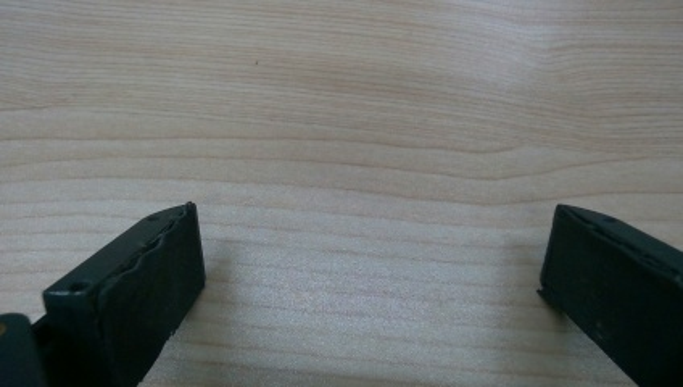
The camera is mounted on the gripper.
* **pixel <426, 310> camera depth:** 0.093 metres.
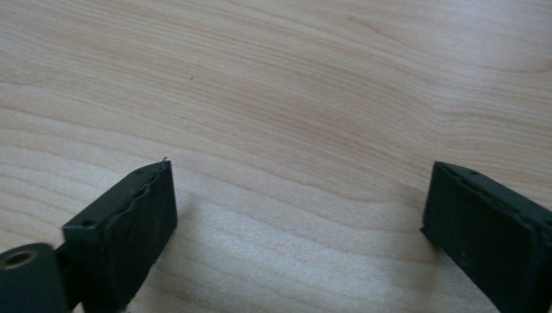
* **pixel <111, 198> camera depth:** 0.064 metres.
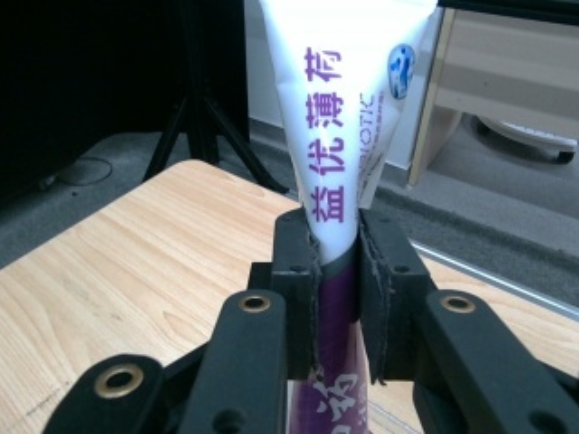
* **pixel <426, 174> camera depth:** 1.509 metres.
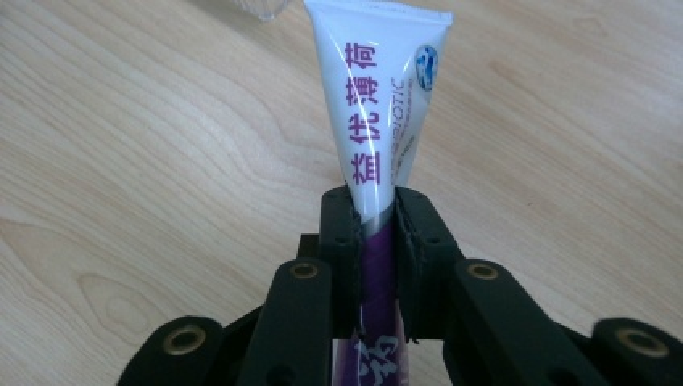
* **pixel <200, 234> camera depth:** 0.184 metres.
